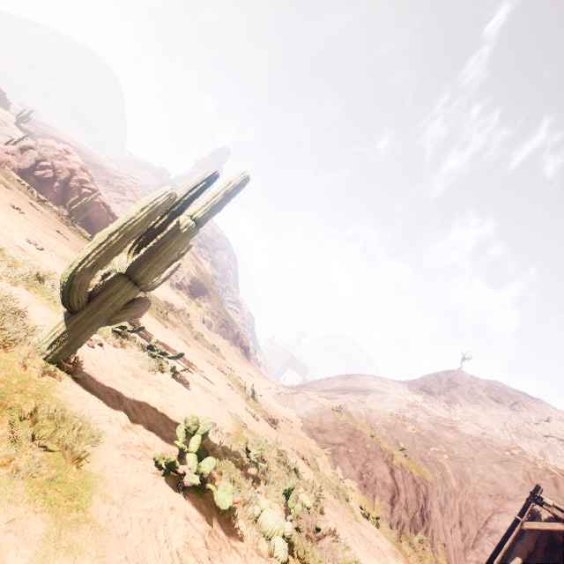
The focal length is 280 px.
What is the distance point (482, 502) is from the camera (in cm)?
1431

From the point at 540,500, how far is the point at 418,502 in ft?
15.6

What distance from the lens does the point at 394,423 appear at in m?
20.4

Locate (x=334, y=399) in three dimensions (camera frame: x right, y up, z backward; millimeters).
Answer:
(4457, -9999, -23969)

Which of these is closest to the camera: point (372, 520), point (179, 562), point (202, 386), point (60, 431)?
point (179, 562)

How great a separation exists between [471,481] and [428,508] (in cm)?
474

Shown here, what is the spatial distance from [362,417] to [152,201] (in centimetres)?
2166

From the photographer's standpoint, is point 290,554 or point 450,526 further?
point 450,526

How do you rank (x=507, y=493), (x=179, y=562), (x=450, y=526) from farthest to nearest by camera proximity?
(x=507, y=493)
(x=450, y=526)
(x=179, y=562)

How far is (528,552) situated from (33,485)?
1846 cm

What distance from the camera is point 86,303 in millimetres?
3305

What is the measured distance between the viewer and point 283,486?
205 inches

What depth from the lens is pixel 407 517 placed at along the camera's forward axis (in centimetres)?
1130

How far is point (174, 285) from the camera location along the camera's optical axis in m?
35.2

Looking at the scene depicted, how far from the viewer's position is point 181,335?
1492 centimetres

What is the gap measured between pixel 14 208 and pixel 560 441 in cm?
5148

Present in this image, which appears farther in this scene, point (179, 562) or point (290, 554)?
point (290, 554)

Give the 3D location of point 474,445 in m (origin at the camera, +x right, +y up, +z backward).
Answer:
(12.55, -10.65, -18.38)

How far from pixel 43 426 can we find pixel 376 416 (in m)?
22.7

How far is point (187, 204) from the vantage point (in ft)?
13.8

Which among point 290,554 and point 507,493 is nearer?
point 290,554

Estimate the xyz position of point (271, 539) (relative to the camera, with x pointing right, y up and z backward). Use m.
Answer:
(-0.12, -2.98, -3.26)

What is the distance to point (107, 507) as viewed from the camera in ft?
6.66
